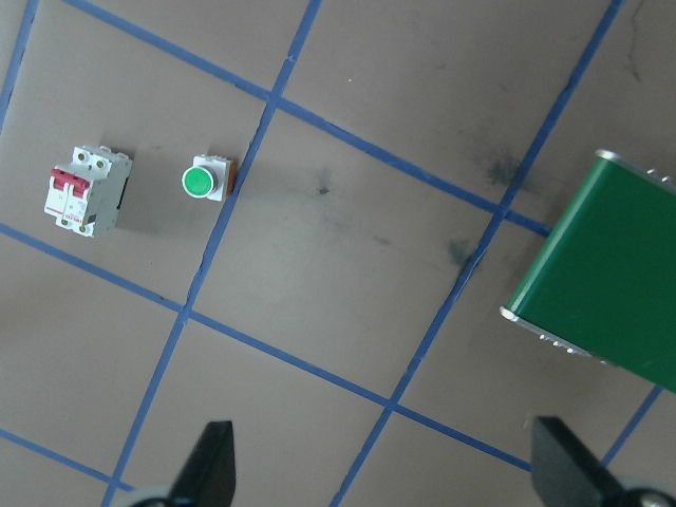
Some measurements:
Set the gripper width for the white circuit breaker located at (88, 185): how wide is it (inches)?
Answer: 2.7 in
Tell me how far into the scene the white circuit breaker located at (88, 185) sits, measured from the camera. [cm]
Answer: 42.1 cm
